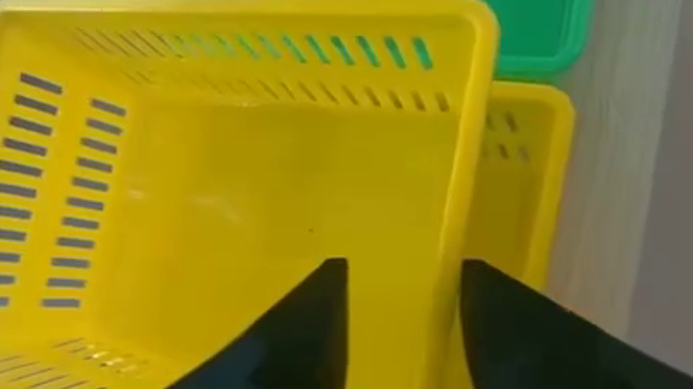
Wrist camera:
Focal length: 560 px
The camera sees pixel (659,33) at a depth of 32 cm.
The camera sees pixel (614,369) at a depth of 6 cm.
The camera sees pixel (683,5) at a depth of 32 cm.
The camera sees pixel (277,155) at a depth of 19 cm.
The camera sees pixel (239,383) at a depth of 6 cm.
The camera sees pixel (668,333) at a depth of 30 cm.
